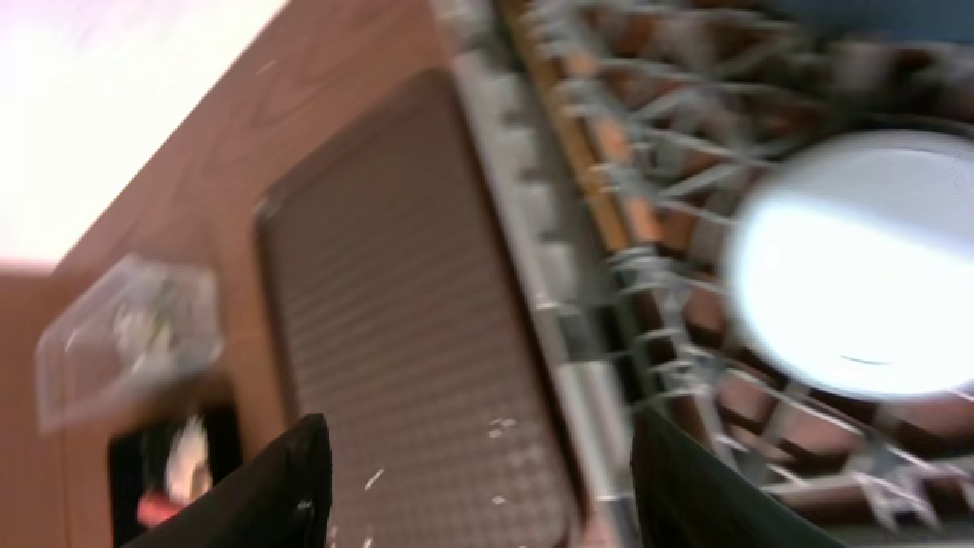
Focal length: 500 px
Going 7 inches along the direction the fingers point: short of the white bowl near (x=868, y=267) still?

no

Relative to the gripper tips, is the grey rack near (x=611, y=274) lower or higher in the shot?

The grey rack near (x=611, y=274) is higher in the shot.

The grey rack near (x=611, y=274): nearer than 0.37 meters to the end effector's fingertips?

yes

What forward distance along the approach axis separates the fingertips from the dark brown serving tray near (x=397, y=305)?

Estimated 0.318 meters.

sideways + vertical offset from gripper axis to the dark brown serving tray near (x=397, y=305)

Aligning the claw with the dark brown serving tray near (x=397, y=305) in gripper coordinates takes 0.078 meters to the left and 0.140 meters down.

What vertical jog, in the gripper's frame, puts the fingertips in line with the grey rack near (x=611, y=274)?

For the arm to point straight at the grey rack near (x=611, y=274), its up/down shift in the gripper's frame is 0.063 meters down.

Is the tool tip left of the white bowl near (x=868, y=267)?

yes

